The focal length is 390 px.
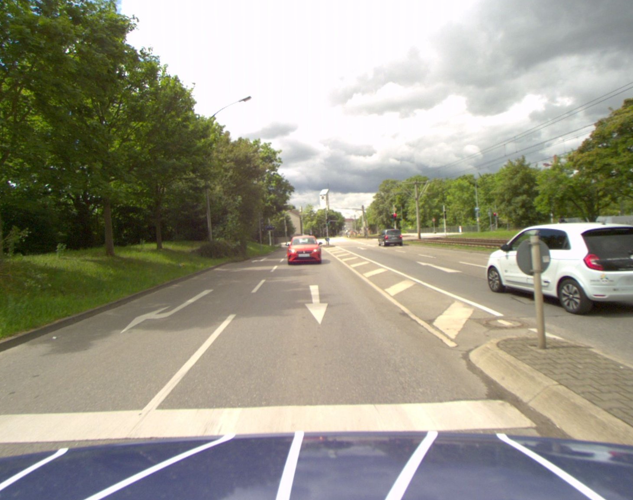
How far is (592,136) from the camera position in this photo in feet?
87.9

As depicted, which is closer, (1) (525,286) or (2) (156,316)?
(1) (525,286)

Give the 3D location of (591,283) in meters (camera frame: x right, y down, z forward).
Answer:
(4.20, 0.50, 6.29)

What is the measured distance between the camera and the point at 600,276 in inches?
241

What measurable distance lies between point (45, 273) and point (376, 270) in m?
11.7

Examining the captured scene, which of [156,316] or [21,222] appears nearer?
[156,316]

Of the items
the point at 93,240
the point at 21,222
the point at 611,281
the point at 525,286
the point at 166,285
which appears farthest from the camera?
the point at 93,240

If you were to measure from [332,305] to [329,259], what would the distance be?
45.9ft

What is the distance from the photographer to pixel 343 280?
13372 mm

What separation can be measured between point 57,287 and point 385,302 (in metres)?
8.34

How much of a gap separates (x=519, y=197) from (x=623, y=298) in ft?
166

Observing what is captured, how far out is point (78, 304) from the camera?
9474 millimetres

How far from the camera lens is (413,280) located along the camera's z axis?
1274cm

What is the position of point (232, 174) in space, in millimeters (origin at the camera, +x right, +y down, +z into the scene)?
(-5711, -5044, 25863)

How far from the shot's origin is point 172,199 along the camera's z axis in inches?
919

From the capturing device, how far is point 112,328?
7.60m

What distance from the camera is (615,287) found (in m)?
5.86

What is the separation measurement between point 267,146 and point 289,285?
122 feet

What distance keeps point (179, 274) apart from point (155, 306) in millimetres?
6025

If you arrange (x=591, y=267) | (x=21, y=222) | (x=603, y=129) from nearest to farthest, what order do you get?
(x=591, y=267)
(x=21, y=222)
(x=603, y=129)

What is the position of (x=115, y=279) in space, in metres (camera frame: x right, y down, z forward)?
(-6.66, 0.96, 12.66)

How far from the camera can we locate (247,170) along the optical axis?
2602 cm

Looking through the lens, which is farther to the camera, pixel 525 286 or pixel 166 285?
pixel 166 285
